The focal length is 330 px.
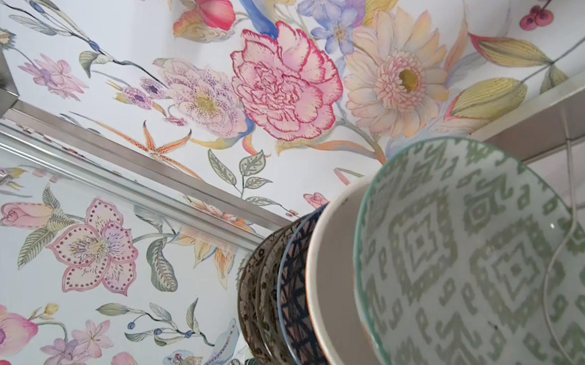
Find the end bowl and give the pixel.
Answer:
(485, 286)

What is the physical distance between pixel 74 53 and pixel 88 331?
0.445 m

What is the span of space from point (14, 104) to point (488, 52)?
0.369m

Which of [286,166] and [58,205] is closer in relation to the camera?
[286,166]

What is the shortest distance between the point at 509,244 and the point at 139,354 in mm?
685

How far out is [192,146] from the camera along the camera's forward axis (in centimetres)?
54.0

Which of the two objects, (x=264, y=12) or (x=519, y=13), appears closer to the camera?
(x=519, y=13)

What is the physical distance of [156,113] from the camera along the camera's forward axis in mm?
500

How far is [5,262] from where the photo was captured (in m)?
0.617

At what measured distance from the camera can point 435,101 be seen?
318 millimetres

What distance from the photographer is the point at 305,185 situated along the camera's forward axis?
525mm

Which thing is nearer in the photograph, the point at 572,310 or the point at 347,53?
the point at 572,310

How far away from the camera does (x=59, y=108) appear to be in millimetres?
561

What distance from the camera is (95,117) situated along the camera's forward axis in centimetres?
55.4

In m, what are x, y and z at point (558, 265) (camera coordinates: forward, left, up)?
(0.143, -0.127, -0.037)

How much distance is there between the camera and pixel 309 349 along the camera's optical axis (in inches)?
6.18

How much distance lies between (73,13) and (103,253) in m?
0.429

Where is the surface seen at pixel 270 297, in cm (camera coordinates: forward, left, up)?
(20.4, 1.3, -6.6)
